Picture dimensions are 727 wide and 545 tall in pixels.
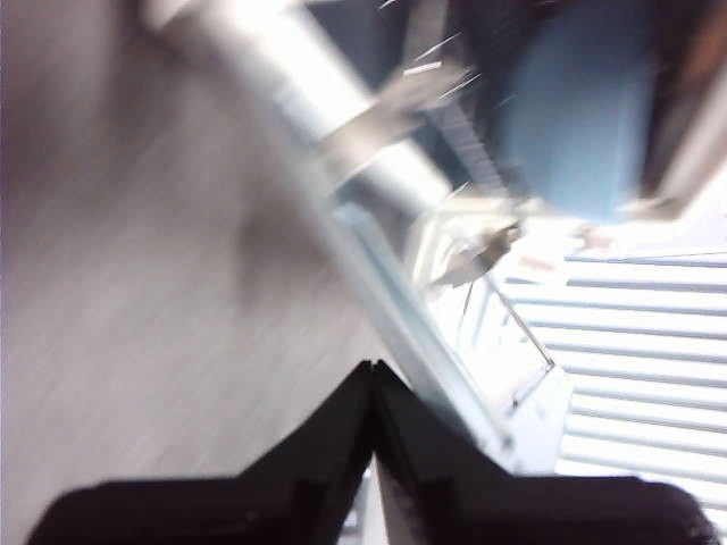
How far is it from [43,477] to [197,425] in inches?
2.72

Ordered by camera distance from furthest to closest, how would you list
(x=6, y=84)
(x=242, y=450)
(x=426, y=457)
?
(x=242, y=450)
(x=6, y=84)
(x=426, y=457)

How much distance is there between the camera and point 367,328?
39.0cm

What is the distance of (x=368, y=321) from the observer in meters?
0.39

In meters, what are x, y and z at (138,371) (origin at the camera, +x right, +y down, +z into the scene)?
(-0.088, 0.037, 0.196)

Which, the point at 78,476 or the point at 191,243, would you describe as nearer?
the point at 78,476

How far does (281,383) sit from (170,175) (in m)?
0.13

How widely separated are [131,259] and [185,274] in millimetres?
28

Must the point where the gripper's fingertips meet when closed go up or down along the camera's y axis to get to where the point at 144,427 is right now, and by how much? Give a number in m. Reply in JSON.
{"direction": "down", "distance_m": 0.030}

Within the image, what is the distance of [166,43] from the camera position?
198 millimetres

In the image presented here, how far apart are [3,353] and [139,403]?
0.186ft

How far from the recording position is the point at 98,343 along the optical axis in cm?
18.0

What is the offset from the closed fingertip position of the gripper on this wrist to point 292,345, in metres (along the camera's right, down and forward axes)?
(-0.046, 0.012, 0.172)

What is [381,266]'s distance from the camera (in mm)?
152

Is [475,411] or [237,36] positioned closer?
[475,411]

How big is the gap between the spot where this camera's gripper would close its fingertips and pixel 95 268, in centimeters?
11.4

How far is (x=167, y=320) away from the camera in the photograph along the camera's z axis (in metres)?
0.21

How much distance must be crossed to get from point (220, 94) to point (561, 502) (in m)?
0.22

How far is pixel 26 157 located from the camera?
6.04 inches

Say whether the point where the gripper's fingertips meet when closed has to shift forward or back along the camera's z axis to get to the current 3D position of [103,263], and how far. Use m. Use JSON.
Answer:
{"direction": "forward", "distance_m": 0.057}

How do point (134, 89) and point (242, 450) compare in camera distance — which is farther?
point (242, 450)

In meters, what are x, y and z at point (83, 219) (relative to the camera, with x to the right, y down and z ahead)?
(-0.096, -0.018, 0.172)

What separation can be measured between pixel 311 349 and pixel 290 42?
0.18 metres

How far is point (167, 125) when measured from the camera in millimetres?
202

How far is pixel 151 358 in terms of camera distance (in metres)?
0.20

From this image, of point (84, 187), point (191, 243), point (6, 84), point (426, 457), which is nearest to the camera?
point (426, 457)

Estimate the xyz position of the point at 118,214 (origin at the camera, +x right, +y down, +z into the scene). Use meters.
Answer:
(-0.090, -0.021, 0.184)
